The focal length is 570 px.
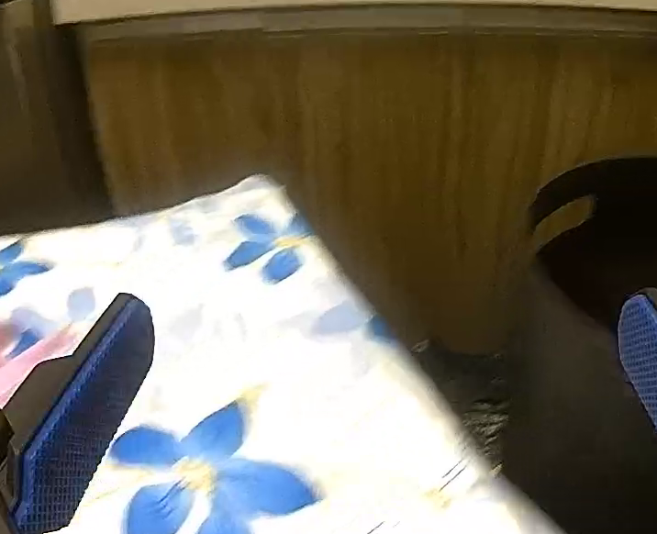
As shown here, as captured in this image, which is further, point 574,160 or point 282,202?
point 574,160

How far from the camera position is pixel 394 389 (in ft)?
1.041

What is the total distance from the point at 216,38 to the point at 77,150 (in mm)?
316

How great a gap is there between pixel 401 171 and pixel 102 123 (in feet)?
1.658

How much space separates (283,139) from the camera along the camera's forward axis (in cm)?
85.1

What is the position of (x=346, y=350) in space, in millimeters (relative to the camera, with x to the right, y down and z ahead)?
(10, 52, 345)

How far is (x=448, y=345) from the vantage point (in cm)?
105.5

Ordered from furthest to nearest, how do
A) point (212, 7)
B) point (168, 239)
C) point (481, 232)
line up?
point (481, 232) > point (212, 7) > point (168, 239)

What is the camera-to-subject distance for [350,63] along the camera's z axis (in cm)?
76.7

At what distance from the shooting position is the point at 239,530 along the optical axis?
23.5 cm

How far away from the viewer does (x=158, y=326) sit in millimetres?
367

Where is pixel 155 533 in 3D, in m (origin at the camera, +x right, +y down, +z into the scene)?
(-0.078, 0.123, 0.228)

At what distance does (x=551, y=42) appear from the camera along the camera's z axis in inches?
27.74

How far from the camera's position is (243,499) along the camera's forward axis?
0.821 ft

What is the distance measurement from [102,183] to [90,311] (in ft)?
2.166

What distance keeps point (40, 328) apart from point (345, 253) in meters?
0.652

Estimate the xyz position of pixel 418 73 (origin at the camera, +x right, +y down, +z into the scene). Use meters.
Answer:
(0.127, -0.271, 0.761)

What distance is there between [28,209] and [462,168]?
706 mm

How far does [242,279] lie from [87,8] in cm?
60.4

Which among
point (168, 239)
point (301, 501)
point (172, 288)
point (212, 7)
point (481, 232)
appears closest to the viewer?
point (301, 501)

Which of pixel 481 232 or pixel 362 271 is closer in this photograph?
pixel 481 232

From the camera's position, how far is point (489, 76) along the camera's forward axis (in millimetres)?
747

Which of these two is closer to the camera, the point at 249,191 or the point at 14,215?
the point at 249,191
